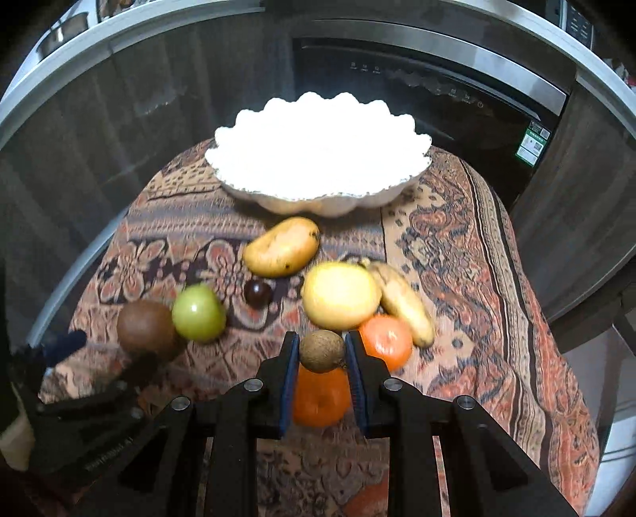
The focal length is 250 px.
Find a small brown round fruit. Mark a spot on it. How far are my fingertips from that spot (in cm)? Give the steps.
Where the fingertips would meet: pixel (323, 341), depth ≈ 12.9 cm
Small brown round fruit: pixel (321, 348), depth ≈ 10.8 cm
Ahead = object depth - fingertip depth = 10.8 - 12.9 = -2.1 cm
Right of the fingertips ≈ -0.1 cm
Down from the fingertips ≈ -0.2 cm
Total distance = √(ahead² + right² + down²) = √((-2.1)² + (-0.1)² + (-0.2)²) = 2.1 cm
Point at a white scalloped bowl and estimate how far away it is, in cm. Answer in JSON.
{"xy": [317, 155], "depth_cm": 33.6}
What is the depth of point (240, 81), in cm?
41.9
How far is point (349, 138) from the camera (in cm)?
34.8
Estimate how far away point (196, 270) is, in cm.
24.0
